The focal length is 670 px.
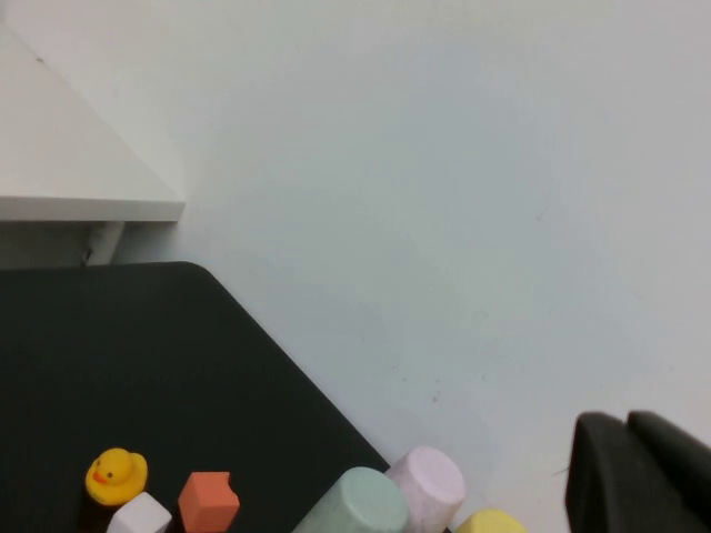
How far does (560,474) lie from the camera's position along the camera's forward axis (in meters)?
0.595

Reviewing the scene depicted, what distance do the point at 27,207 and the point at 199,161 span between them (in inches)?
8.04

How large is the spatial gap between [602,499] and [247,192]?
0.735 metres

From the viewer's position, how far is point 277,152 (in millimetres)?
761

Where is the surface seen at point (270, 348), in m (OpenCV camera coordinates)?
(-0.084, 0.082, 0.741)

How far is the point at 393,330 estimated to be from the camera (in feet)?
2.265

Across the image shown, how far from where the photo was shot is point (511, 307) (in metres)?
0.611

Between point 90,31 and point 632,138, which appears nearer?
point 632,138

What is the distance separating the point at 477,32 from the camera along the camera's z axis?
0.602 metres

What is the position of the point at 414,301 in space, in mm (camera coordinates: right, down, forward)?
(69, 28, 672)

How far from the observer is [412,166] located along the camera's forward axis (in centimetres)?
65.9

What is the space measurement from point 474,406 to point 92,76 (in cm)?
67.5

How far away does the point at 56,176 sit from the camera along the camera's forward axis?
2.575 feet

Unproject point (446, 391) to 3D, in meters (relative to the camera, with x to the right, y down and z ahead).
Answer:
(0.097, 0.115, 0.658)

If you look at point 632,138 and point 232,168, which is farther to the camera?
point 232,168

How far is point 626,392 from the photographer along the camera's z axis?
552mm

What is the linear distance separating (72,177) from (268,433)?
40.2 cm

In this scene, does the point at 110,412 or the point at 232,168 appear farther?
the point at 232,168

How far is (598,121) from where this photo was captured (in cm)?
54.9

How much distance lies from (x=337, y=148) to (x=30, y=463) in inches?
16.23

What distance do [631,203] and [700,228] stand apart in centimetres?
5.3
